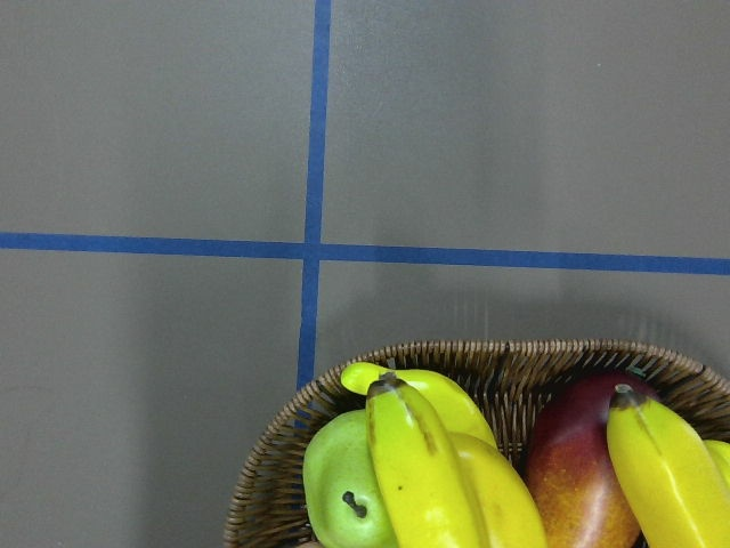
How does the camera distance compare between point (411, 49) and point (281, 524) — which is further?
point (411, 49)

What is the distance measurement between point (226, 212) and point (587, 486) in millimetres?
251

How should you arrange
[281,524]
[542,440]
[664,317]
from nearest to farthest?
[542,440] < [281,524] < [664,317]

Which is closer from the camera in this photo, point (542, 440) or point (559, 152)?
point (542, 440)

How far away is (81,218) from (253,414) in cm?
16.2

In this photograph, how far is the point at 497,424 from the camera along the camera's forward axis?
1.037 feet

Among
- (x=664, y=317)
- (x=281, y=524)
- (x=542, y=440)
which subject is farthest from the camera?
(x=664, y=317)

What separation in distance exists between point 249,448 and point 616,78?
0.323 meters

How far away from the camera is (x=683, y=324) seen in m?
0.325

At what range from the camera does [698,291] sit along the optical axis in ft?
1.068

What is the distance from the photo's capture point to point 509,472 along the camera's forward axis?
0.805ft

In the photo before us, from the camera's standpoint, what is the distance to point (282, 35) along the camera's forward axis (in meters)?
0.329

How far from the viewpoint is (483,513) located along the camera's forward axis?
0.234m

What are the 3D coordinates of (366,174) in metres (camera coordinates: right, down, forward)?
(0.001, -0.061, 0.327)

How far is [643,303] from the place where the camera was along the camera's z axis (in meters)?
0.325

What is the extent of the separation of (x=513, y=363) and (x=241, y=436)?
169mm

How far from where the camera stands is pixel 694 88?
328 millimetres

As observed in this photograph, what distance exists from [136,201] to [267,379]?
0.137 meters

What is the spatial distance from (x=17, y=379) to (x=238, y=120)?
0.692 feet

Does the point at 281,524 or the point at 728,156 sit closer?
the point at 281,524

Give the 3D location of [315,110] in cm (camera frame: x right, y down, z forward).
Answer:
(-3.1, -10.1, 32.8)

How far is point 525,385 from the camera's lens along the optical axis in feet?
1.014

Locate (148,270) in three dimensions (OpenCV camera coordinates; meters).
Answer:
(-0.134, -0.001, 0.326)
